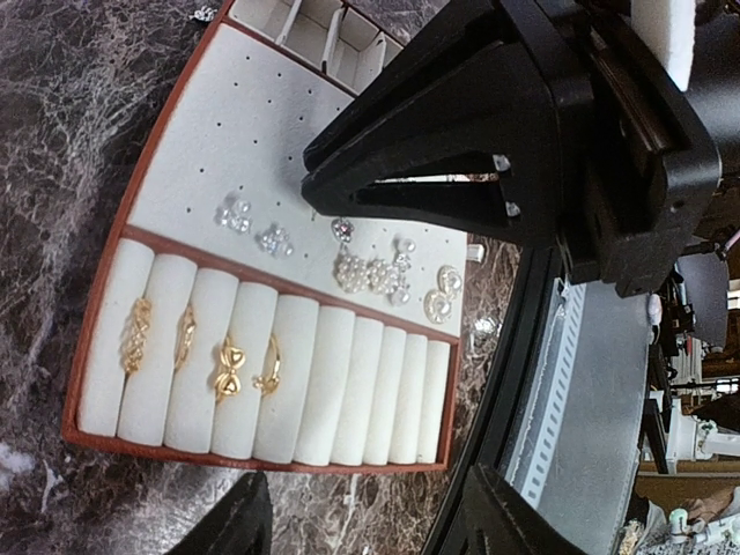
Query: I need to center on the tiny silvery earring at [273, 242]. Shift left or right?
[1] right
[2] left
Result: [2]
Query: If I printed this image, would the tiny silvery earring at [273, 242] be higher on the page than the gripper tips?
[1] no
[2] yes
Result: [2]
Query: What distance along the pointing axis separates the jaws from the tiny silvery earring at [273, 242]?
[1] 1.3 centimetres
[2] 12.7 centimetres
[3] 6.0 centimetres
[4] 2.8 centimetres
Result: [3]
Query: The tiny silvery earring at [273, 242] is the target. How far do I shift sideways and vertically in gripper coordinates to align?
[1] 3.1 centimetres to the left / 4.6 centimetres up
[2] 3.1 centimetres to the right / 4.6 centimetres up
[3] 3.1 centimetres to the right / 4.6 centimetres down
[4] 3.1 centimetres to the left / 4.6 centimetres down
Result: [1]
